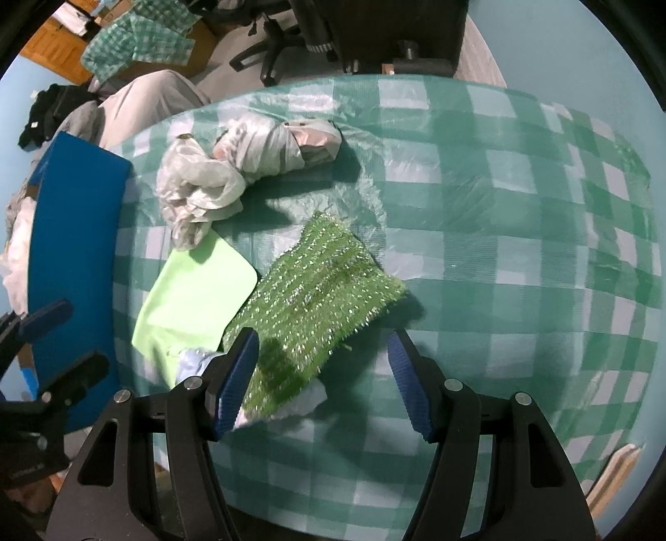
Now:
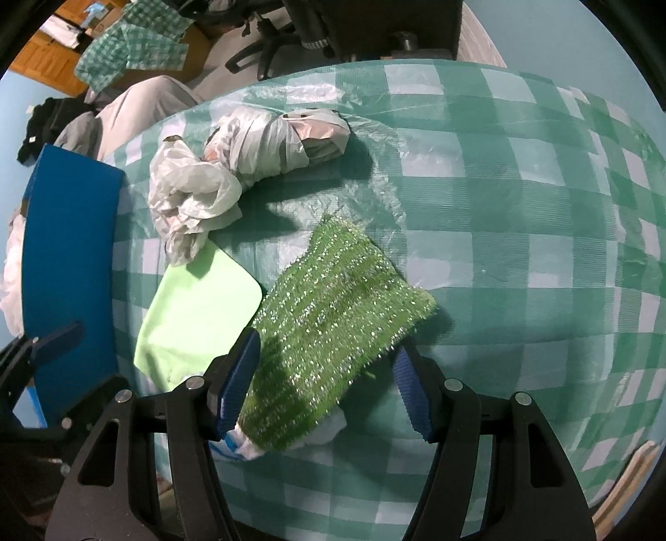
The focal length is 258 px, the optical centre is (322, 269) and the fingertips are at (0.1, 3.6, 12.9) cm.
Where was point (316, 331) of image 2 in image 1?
[303, 309]
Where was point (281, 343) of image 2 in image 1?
[272, 320]
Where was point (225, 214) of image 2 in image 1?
[229, 207]
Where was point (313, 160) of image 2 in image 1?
[308, 163]
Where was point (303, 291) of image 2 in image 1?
[293, 275]
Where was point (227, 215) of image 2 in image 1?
[230, 207]
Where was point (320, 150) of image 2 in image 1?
[315, 155]
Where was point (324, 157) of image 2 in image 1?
[318, 161]
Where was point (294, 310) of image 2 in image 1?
[285, 291]
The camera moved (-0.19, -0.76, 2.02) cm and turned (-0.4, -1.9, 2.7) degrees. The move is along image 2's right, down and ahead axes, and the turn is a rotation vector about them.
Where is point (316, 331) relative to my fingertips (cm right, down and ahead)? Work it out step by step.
Match in image 1: (303, 309)
Lens distortion: small
Without the rotation = (303, 309) rotated by (0.4, 1.9, -2.7) degrees = (313, 308)
Shift in y = 308 - 331 = -23 px
Pixels from centre = 308 - 269 = 39 px
Depth = (focal length * move down - pixels from centre * move ahead) / shift = (258 * (-0.76) - 39 * 2.02) / (-23) = (-196.08 - 78.78) / (-23) = -274.86 / (-23) = 12.0 cm
Right of the camera = (x - centre x) * depth / focal length = (316 - 322) * 12.0 / 258 = -0.3 cm
Down from the camera = (y - centre y) * depth / focal length = (331 - 269) * 12.0 / 258 = 2.9 cm
From the fingertips = (right, down, depth) - fingertips = (-0.3, 2.9, 12.0) - (0.1, 3.6, 12.9) = (-0.4, -0.7, -0.9) cm
Between the fingers? yes
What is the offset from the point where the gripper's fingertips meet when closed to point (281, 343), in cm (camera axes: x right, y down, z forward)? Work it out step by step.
Match in image 1: (272, 320)
Lens distortion: too large to triangulate
Depth by eye ~ 11.8 cm
Right of the camera = (x - centre x) * depth / focal length = (281 - 322) * 11.8 / 258 = -1.9 cm
Down from the camera = (y - centre y) * depth / focal length = (343 - 269) * 11.8 / 258 = 3.4 cm
From the fingertips = (right, down, depth) - fingertips = (-1.9, 3.4, 11.8) - (0.1, 3.6, 12.9) = (-2.0, -0.2, -1.1) cm
Between the fingers? maybe
